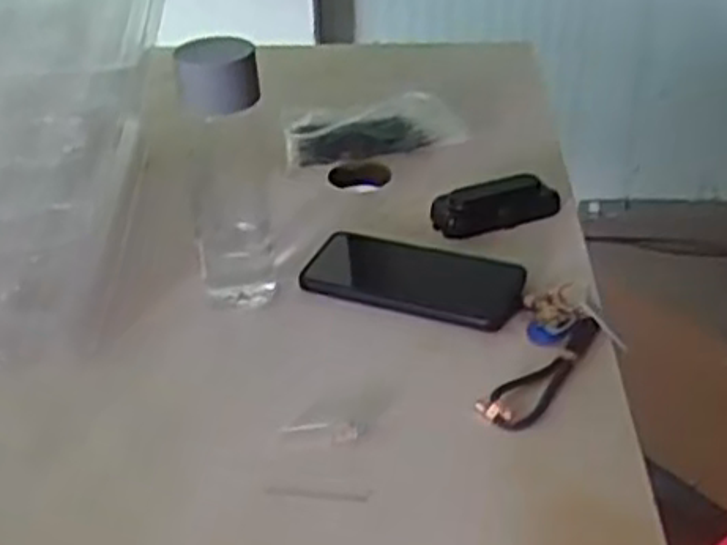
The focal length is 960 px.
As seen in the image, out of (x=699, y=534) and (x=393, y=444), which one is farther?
(x=699, y=534)

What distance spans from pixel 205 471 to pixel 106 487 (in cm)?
6.3

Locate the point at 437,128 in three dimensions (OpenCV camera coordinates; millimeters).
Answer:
(78, -153, 1016)

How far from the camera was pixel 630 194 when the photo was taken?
2.48 meters

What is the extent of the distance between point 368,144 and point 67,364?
0.44 metres

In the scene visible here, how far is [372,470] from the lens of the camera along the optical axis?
0.60 metres

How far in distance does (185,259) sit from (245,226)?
0.177 feet

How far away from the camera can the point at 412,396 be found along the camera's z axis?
0.67m

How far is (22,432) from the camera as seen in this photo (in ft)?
2.01

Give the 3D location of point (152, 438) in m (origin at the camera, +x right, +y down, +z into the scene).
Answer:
(-0.143, 0.113, 0.644)

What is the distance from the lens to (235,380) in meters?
0.69

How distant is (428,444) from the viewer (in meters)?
0.61

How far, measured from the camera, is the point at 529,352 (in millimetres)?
698

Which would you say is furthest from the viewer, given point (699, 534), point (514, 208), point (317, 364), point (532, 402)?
point (699, 534)

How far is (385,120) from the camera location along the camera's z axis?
1033 mm

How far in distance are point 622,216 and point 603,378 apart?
6.243ft

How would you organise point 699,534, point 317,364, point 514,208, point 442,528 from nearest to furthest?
point 442,528
point 317,364
point 514,208
point 699,534

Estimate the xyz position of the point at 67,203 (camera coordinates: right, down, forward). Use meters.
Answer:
(-0.208, -0.048, 0.667)

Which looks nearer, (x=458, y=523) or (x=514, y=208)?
(x=458, y=523)

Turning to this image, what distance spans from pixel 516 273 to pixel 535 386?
0.473ft

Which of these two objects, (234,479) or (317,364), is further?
(317,364)

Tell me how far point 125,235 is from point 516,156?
0.45m

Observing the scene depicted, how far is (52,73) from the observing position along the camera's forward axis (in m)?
0.60
